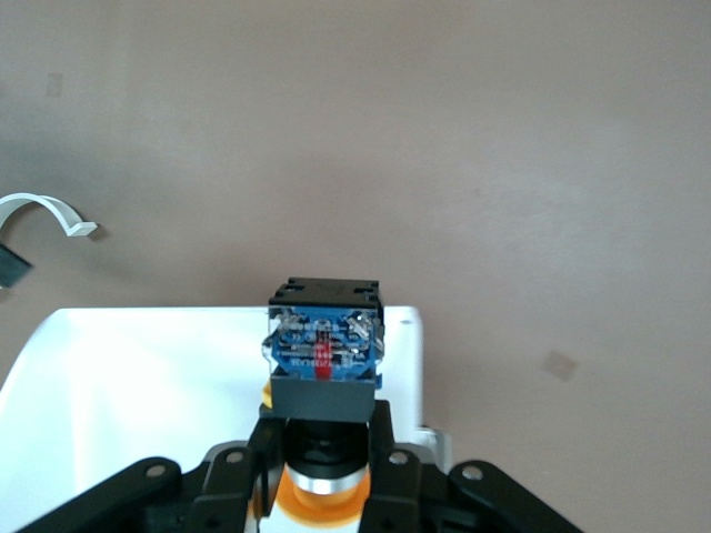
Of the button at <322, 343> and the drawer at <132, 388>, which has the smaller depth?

The button

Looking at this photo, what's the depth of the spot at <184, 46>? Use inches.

20.1 in

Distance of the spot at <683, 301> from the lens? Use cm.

41.9 cm

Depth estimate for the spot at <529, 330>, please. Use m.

0.448 m

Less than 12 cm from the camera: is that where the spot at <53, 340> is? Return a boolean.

False

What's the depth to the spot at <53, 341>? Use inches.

11.8 in

